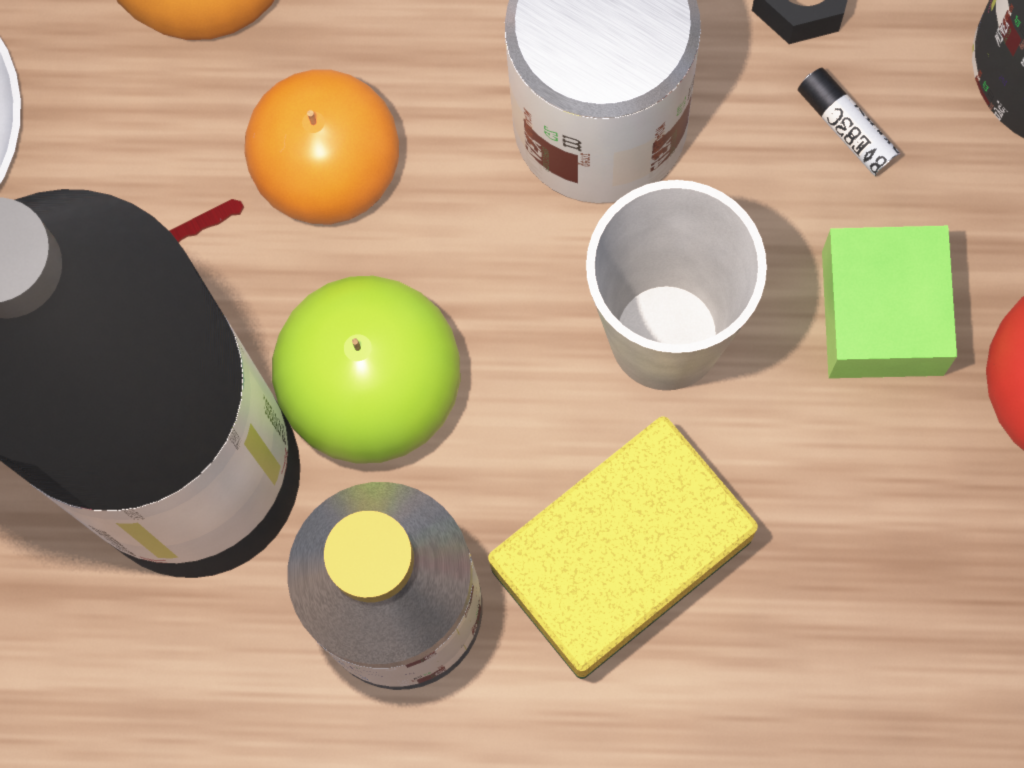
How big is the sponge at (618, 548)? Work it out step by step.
Actual span: about 9.2 cm
Edges: (531, 620), (713, 472)
Apparent span = sqrt((713 - 531)^2 + (620 - 472)^2) = 235 px
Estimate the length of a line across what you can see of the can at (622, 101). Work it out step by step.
Actual span: about 7.0 cm
Edges: (511, 101), (690, 101)
Apparent span = 690 - 511 = 179 px
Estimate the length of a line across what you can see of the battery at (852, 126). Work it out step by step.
Actual span: about 5.2 cm
Edges: (807, 75), (888, 166)
Apparent span = sqrt((888 - 807)^2 + (166 - 75)^2) = 122 px
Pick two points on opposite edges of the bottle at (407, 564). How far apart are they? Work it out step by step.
Actual span: about 6.5 cm
Edges: (324, 649), (453, 519)
Apparent span = sqrt((453 - 324)^2 + (649 - 519)^2) = 183 px
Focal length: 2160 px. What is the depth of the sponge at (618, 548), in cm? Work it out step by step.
Distance from the camera = focal length * actual span / apparent span = 2160 * 9.2 / 235 = 84.6 cm
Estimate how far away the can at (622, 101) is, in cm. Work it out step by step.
Distance from the camera = focal length * actual span / apparent span = 2160 * 7.0 / 179 = 84.5 cm
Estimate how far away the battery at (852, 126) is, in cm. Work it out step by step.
Distance from the camera = focal length * actual span / apparent span = 2160 * 5.2 / 122 = 92.1 cm
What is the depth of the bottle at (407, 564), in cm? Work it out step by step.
Distance from the camera = focal length * actual span / apparent span = 2160 * 6.5 / 183 = 76.7 cm
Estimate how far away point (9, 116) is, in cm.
90.3
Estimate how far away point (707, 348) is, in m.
0.793
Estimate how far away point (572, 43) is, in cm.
81.1
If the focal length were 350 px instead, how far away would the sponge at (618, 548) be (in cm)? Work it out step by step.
Distance from the camera = focal length * actual span / apparent span = 350 * 9.2 / 235 = 13.7 cm
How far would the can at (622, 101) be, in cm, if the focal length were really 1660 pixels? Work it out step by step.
Distance from the camera = focal length * actual span / apparent span = 1660 * 7.0 / 179 = 64.9 cm
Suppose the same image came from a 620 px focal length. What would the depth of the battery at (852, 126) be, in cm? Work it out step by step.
Distance from the camera = focal length * actual span / apparent span = 620 * 5.2 / 122 = 26.4 cm
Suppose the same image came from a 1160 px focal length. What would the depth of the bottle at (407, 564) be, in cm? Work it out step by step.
Distance from the camera = focal length * actual span / apparent span = 1160 * 6.5 / 183 = 41.2 cm
